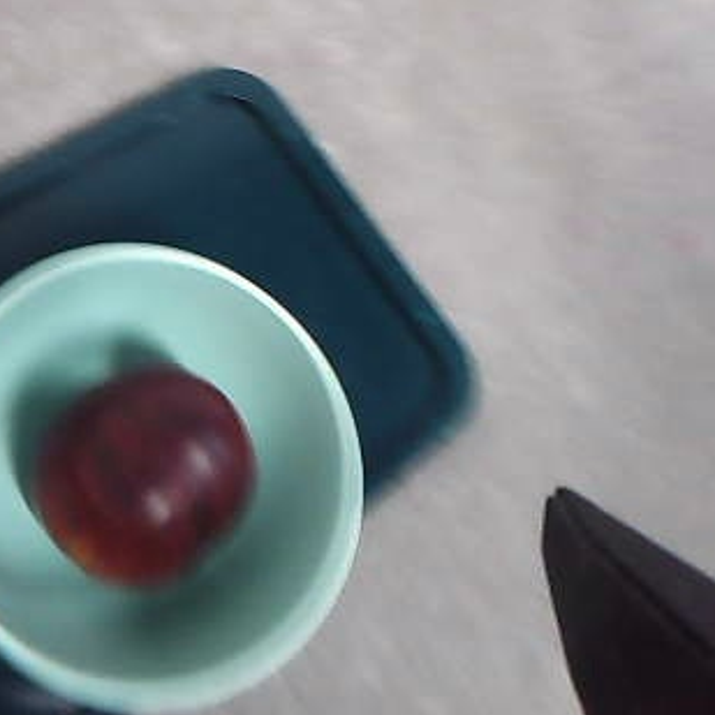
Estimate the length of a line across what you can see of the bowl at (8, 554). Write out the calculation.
True size ≈ 12.8 cm
Opposite edges: (74, 251), (214, 702)
Apparent size = √((214 − 74)² + (702 − 251)²) = 472 px
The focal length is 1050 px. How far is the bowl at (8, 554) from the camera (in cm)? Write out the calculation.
Distance from the camera = focal length × true size / apparent size = 1050 × 12.8 / 472 = 28.5 cm
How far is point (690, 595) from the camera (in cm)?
9.4
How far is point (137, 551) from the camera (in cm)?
29.4
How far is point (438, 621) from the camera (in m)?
0.36
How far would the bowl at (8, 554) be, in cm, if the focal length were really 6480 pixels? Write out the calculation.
Distance from the camera = focal length × true size / apparent size = 6480 × 12.8 / 472 = 175.7 cm
